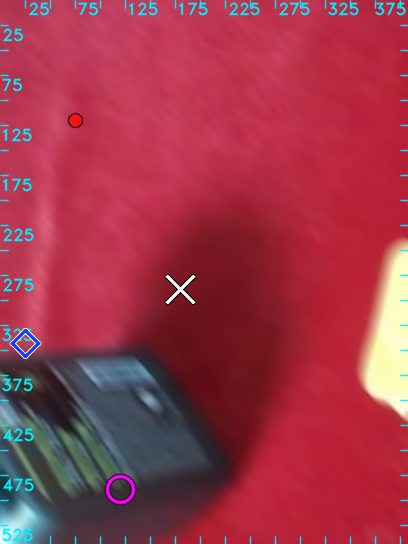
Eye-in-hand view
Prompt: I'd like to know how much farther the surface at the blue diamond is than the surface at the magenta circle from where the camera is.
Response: 10.4 cm

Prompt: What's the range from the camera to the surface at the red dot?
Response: 45.8 cm

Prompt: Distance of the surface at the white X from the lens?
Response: 43.0 cm

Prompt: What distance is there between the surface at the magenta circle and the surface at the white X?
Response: 8.7 cm

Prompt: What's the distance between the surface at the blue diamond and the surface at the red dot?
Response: 8.4 cm

